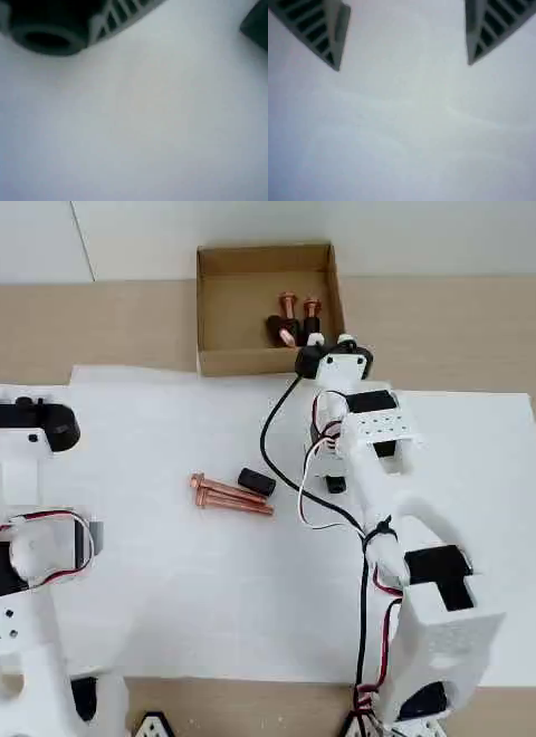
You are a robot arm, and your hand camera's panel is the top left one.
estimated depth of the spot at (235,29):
12.9 cm
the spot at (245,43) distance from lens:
13.0 cm
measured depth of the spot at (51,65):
14.4 cm
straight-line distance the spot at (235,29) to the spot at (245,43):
1.2 cm
